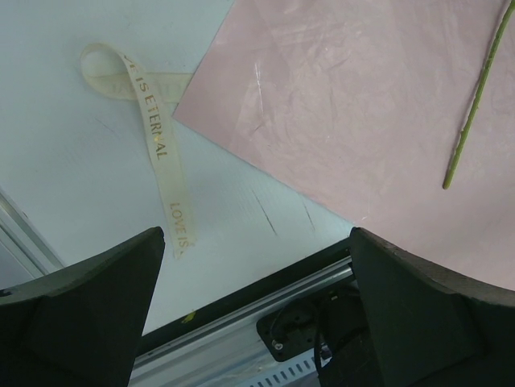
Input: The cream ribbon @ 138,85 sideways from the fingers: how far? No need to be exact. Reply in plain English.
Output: Measured sideways from the fingers, the position of the cream ribbon @ 138,85 is 4in to the left.
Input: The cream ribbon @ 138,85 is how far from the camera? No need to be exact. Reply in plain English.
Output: From the viewpoint of this photo, the cream ribbon @ 138,85 is 10in away.
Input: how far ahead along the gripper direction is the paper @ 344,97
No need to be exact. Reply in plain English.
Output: Ignoring sideways offset, the paper @ 344,97 is ahead of the fingertips along the gripper's axis by 7in.
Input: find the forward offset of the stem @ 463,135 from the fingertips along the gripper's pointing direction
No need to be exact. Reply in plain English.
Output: Looking down the gripper's axis, the fingertips are behind the stem @ 463,135 by 7in.
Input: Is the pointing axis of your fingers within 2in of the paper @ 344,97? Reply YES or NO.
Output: NO
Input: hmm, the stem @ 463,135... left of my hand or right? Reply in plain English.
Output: The side of the gripper that the stem @ 463,135 is on is the right.
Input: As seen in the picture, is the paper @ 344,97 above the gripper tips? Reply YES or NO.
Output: YES.
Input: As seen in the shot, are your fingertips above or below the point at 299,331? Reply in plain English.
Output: In the shot, the fingertips are above the point at 299,331.
